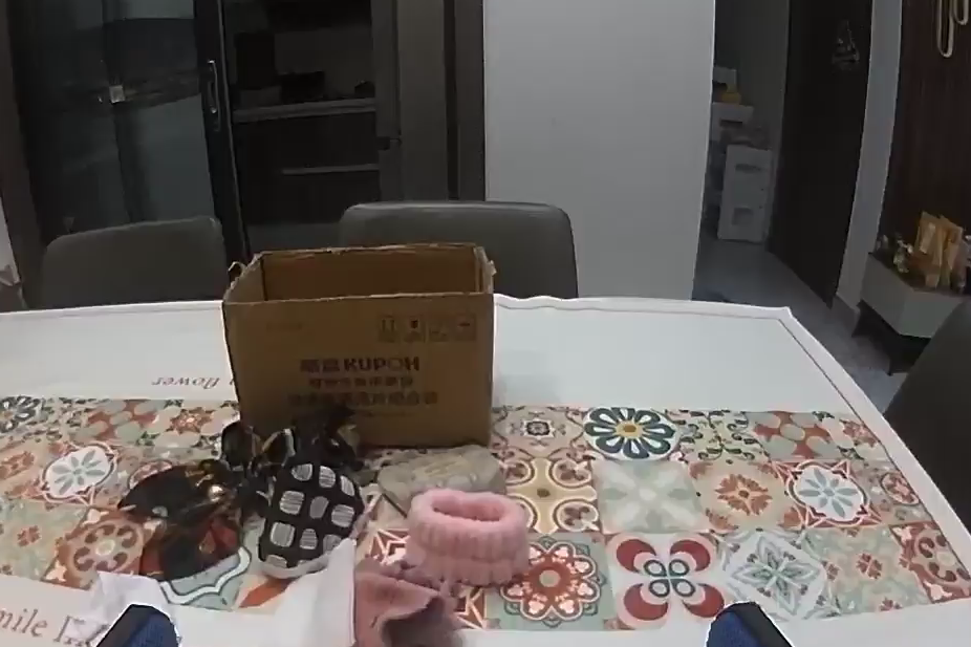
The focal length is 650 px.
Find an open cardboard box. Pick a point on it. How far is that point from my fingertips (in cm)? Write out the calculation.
Where the fingertips would meet: pixel (447, 598), depth ≈ 12.9 cm
Open cardboard box: pixel (364, 352), depth ≈ 54.3 cm
Ahead = object depth - fingertip depth = 54.3 - 12.9 = 41.4 cm
Right of the fingertips ≈ -6.7 cm
Down from the fingertips ≈ -9.4 cm
Straight-line distance = √(ahead² + right² + down²) = √(41.4² + (-6.7)² + (-9.4)²) = 43.0 cm
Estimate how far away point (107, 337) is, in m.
0.851
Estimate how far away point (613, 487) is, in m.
0.546
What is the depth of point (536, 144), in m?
1.543
